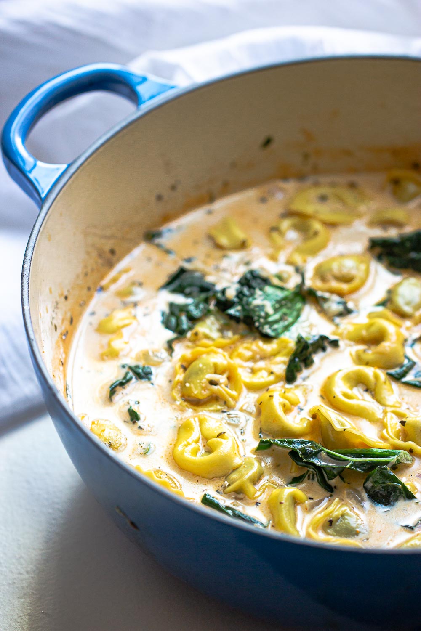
depth reading for the spinach leaf at (334, 459): 0.423 metres
the tortellini pasta at (341, 431) actual length: 0.035 metres
viewer distance to the tortellini pasta at (341, 431): 0.429 metres
the spinach leaf at (334, 459) actual length: 0.063 metres
